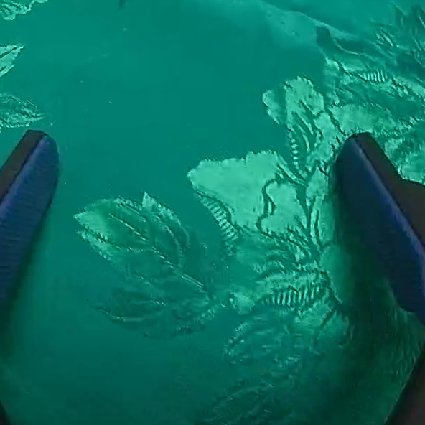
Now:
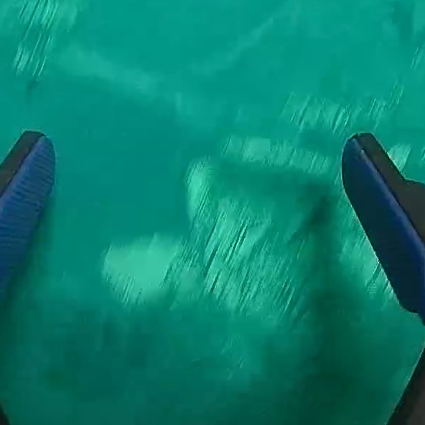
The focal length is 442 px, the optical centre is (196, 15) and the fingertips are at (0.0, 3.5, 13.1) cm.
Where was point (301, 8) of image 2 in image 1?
out of view
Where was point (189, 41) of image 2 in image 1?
out of view
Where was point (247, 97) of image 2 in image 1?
[341, 18]
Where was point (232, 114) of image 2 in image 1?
[327, 33]
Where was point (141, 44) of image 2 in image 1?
out of view
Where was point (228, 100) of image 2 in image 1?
[321, 21]
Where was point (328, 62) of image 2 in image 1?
out of view
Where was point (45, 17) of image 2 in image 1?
out of view
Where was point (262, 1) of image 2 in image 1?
out of view
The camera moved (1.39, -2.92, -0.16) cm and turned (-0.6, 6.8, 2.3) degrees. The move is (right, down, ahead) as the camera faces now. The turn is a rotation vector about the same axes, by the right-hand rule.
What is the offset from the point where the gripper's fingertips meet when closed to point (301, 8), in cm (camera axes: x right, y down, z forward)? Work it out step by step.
Match in image 1: out of view, so can't triangulate
Depth by eye ≈ 17.7 cm
Right of the camera = (x − centre x) × depth / focal length = (301 − 196) × 17.7 / 442 = 4.2 cm
Down from the camera = (y − centre y) × depth / focal length = (8 − 15) × 17.7 / 442 = -0.3 cm
From the fingertips = (right, down, depth) − fingertips = (4.2, -0.3, 17.7) − (0.0, 3.5, 13.1) = (4.2, -3.8, 4.6) cm
If I closed now, would that point be between the fingertips? no
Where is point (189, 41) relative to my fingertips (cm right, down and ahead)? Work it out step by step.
Match in image 1: out of view, so can't triangulate
Depth by eye ≈ 16.2 cm
Right of the camera = (x − centre x) × depth / focal length = (189 − 196) × 16.2 / 442 = -0.3 cm
Down from the camera = (y − centre y) × depth / focal length = (41 − 15) × 16.2 / 442 = 1.0 cm
From the fingertips = (right, down, depth) − fingertips = (-0.3, 1.0, 16.2) − (0.0, 3.5, 13.1) = (-0.3, -2.5, 3.1) cm
If I closed now, would that point be between the fingertips? no
